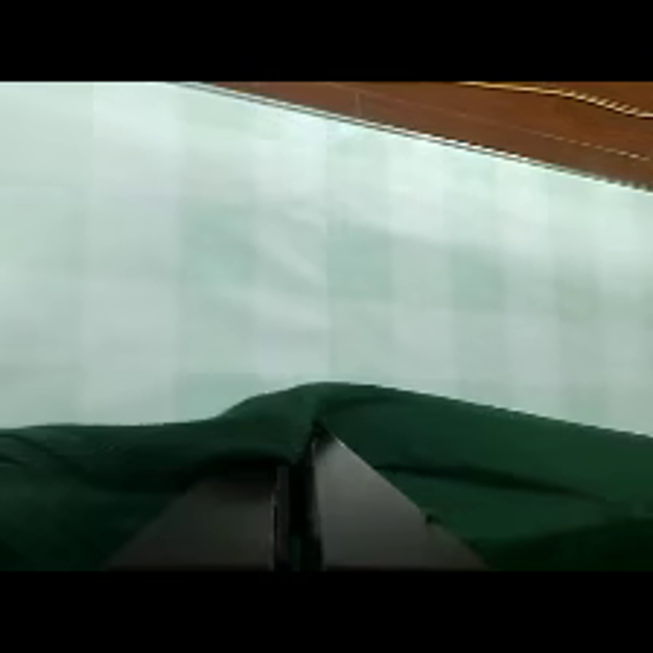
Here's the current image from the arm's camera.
point (132, 179) range from camera: 11 in
point (488, 377) distance from lens: 14 in
closest between point (601, 252) and point (342, 327): Point (342, 327)
larger camera distance point (103, 240) or point (529, 278): Point (529, 278)
point (634, 214) depth: 17 in
Euclidean distance point (342, 327) to point (132, 179): 4 in
